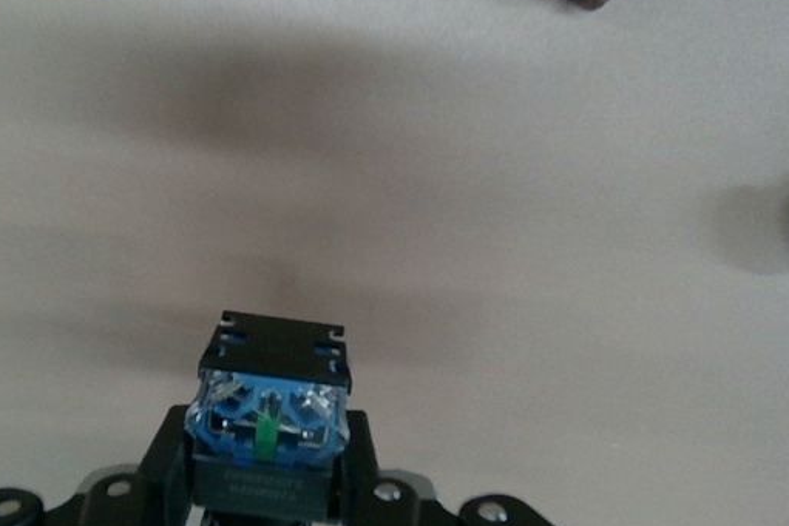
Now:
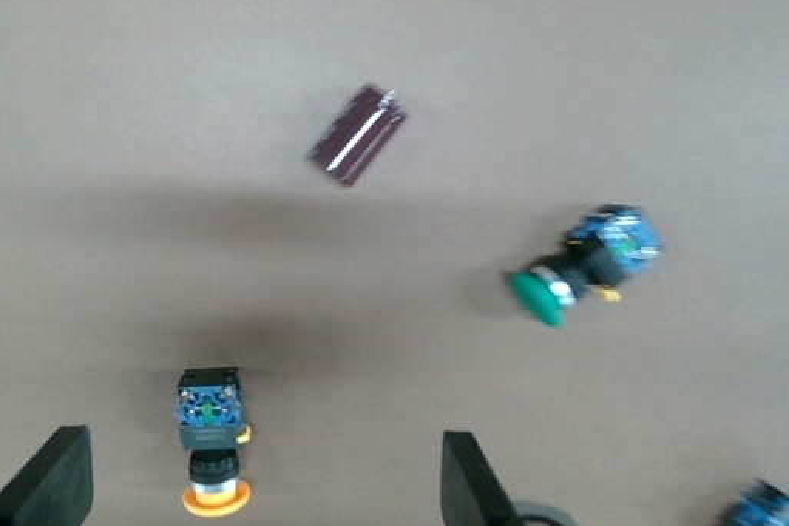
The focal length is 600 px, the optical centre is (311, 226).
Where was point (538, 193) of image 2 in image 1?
out of view
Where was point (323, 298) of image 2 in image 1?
[484, 208]
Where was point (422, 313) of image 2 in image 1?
[638, 252]
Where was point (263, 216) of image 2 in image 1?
[408, 52]
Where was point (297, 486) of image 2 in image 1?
hidden
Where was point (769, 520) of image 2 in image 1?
out of view
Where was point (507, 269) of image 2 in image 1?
out of view
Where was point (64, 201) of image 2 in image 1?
out of view
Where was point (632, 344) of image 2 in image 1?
out of view
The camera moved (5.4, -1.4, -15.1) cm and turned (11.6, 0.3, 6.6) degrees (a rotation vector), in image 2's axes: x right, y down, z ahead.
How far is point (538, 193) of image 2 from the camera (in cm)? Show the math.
In image 1: out of view, so can't triangulate
Depth by eye ≈ 35.6 cm
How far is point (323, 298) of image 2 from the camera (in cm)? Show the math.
In image 1: (484, 208)
Lens distortion: small
With the camera's turn undone = (484, 208) rotated by (-11.6, -0.3, -6.6) degrees = (486, 310)
Disparity in x = 486 - 323 = 163 px
Pixels from centre = 486 - 311 = 175 px
Depth = (focal length · move right - pixels from centre · move ahead) / disparity = (600 · 5.4 - 175 · (-15.1)) / 163 = (3240 - (-2642.5)) / 163 = 5882.5 / 163 = 36.1 cm
